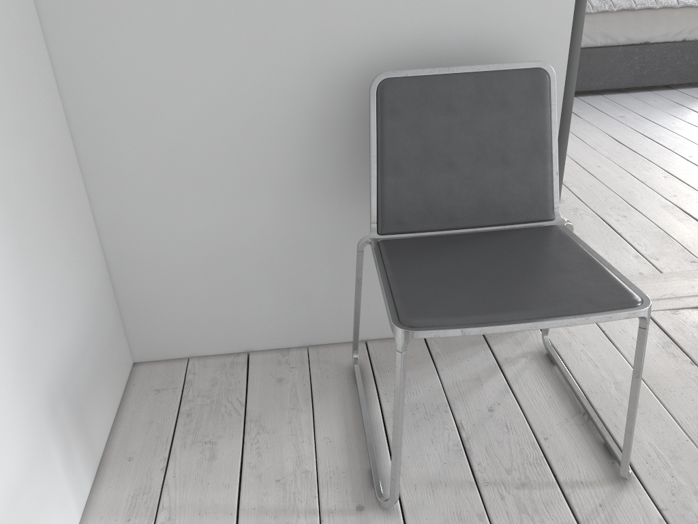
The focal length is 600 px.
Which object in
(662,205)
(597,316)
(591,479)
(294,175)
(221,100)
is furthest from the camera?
(662,205)

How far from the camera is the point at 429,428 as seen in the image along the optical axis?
147 centimetres

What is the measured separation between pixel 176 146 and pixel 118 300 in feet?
1.57

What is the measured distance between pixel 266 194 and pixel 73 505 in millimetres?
823

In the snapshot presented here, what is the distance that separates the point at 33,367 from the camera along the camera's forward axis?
3.72 feet

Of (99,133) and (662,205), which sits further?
(662,205)

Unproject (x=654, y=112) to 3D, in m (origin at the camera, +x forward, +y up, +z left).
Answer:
(3.67, 0.89, -1.85)

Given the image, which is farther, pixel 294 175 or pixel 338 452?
pixel 294 175

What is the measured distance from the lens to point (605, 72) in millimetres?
3987

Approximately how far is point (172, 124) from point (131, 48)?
0.19 m

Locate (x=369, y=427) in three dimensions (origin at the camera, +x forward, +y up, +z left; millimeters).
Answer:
(1455, -403, -50)

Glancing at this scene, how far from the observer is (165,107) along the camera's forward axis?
142 cm

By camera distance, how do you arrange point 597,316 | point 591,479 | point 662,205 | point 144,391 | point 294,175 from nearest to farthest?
point 597,316, point 591,479, point 294,175, point 144,391, point 662,205

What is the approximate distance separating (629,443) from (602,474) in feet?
0.45

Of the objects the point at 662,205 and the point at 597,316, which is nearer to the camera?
the point at 597,316

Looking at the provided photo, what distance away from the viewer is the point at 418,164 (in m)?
1.38

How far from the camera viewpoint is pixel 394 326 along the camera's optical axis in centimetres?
107

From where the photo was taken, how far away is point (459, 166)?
138 centimetres

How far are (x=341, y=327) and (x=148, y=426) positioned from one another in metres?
0.58

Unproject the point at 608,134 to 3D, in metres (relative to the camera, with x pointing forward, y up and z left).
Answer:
(3.36, 0.70, -1.44)

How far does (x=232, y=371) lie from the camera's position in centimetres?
170

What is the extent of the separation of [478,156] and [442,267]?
30cm

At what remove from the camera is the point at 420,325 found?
3.49ft
